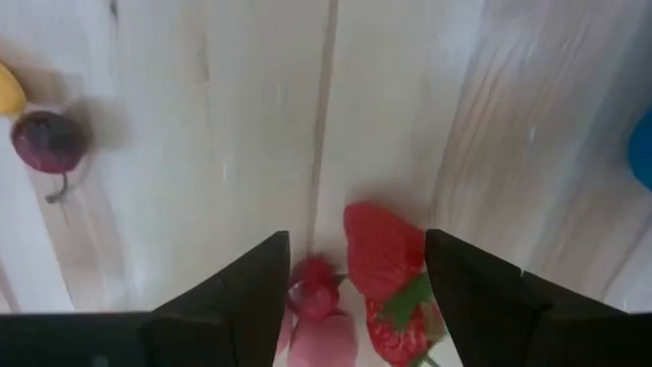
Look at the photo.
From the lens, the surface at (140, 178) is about 5.6 in away.
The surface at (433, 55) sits 4.2 in from the camera.
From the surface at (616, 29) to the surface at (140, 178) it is 7.0 in.
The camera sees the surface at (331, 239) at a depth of 5.6 in.
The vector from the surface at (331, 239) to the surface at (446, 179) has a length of 2.1 in.
